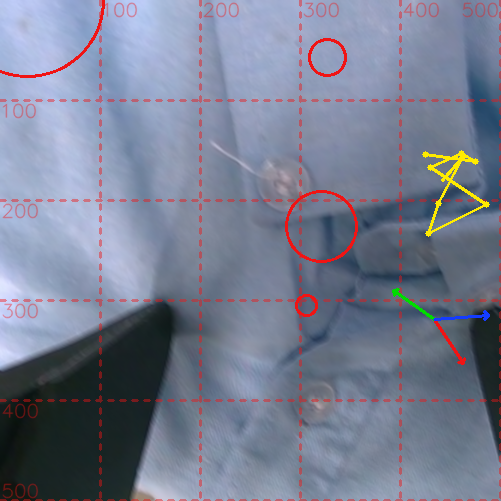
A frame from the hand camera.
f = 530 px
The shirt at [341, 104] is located 6 cm from the end effector's fingertips.
